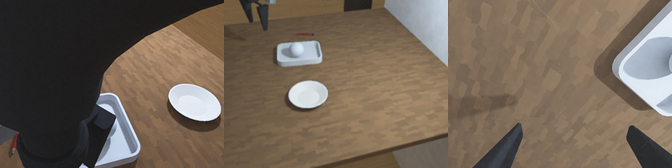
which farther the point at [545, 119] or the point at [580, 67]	the point at [545, 119]
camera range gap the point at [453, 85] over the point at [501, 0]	6 cm
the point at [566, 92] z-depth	21 cm
